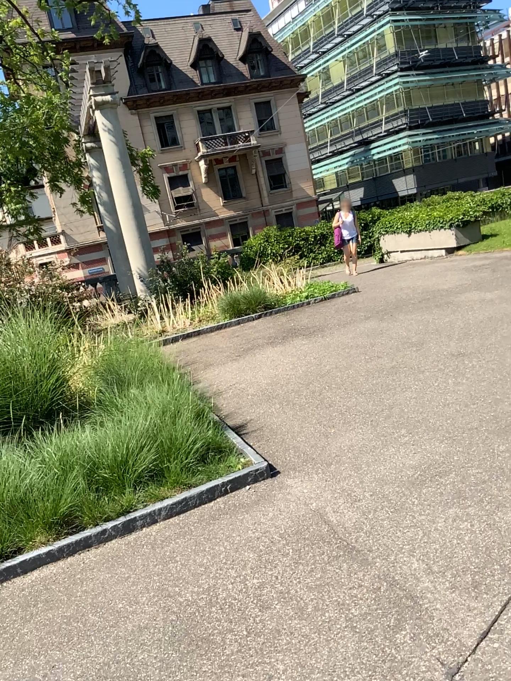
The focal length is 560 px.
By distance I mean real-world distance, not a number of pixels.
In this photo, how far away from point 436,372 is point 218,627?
2.89 m

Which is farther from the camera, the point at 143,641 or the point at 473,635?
the point at 143,641

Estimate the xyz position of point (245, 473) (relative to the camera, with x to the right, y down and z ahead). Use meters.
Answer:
(-0.05, 0.83, 3.31)

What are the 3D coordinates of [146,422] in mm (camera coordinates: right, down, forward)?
(-662, 553, 3455)

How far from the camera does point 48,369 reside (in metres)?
4.61

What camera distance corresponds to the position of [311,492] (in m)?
3.01

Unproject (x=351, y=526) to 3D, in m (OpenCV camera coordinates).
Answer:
(0.45, 0.89, 2.59)

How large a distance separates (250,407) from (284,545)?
194cm

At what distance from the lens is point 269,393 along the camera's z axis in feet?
15.5

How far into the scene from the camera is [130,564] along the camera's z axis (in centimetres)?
272

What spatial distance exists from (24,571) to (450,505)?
83.7 inches

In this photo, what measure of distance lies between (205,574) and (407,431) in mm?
1601

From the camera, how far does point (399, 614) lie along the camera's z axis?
1.97 metres

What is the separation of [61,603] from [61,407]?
2017 mm

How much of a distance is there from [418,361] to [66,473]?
2.98 m

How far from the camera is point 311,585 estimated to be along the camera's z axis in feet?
7.37

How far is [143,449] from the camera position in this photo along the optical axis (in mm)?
3393

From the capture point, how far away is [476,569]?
2088 millimetres

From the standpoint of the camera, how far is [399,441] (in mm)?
3367
